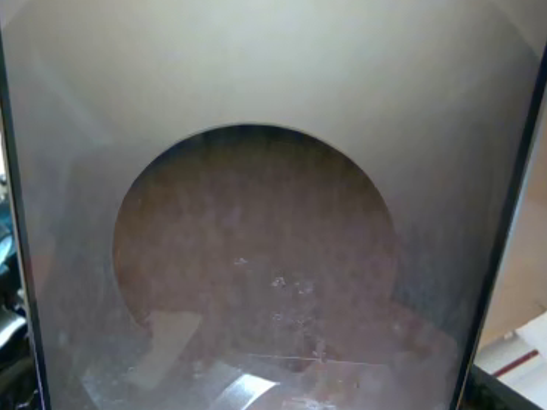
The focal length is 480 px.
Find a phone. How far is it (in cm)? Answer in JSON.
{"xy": [269, 105], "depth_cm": 7.6}
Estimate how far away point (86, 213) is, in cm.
8.2
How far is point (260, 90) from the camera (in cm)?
7.5
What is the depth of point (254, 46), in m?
0.07
